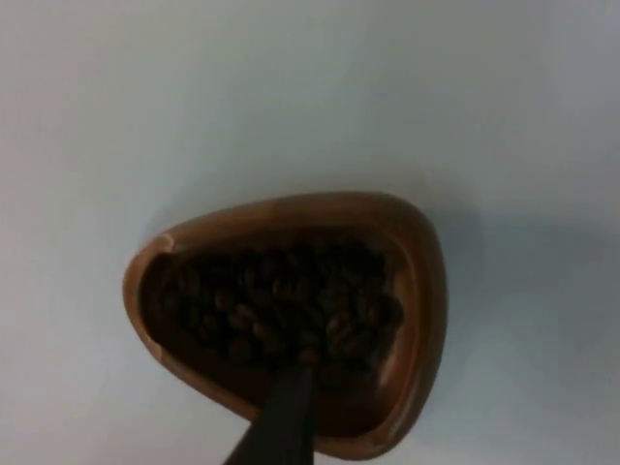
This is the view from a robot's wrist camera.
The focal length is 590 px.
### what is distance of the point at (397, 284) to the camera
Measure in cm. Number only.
16.9

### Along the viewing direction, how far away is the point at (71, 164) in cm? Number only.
19.4

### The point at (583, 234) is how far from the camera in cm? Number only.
17.2

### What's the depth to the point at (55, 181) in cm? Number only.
19.6

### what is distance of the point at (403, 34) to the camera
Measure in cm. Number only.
17.5

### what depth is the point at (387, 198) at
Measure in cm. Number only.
16.3

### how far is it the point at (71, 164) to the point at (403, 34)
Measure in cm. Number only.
11.3

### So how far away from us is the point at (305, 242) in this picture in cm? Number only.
17.6

